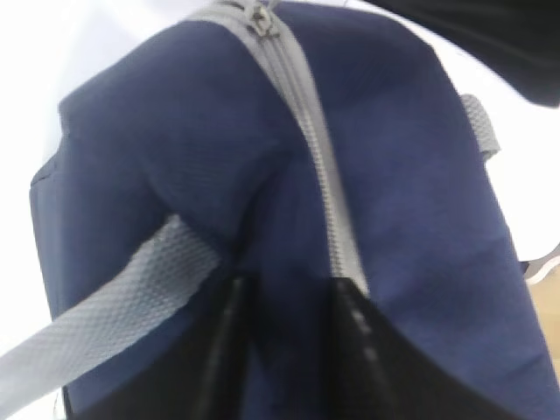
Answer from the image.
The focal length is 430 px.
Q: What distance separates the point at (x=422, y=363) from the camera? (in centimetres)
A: 7.6 centimetres
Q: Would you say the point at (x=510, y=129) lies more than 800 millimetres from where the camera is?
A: no
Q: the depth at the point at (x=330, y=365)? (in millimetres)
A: 111 millimetres
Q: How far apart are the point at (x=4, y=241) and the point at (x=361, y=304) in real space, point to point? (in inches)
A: 10.5 inches
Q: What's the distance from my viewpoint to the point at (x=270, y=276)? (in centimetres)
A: 10.8 centimetres
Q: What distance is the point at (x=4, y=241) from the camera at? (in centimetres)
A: 28.0 centimetres
